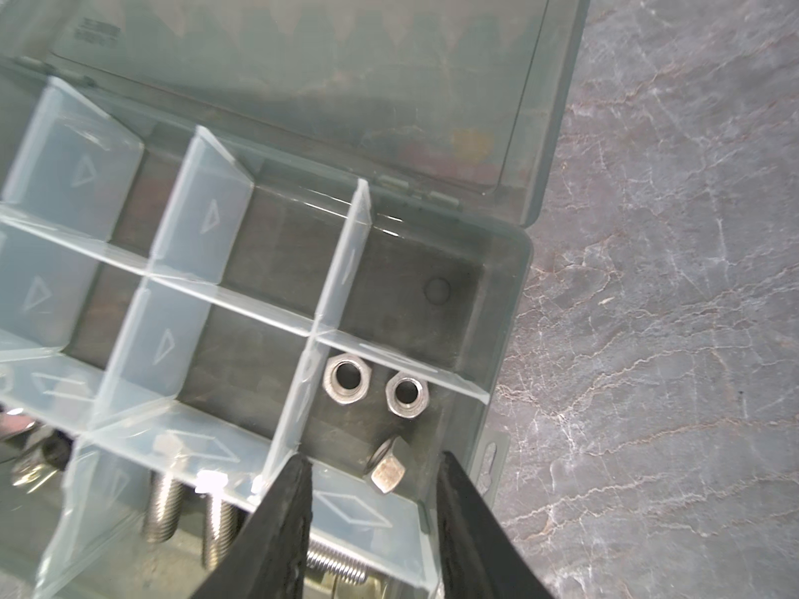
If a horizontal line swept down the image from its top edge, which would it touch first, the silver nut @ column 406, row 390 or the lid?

the lid

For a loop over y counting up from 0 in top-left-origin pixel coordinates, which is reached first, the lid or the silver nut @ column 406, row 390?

the lid

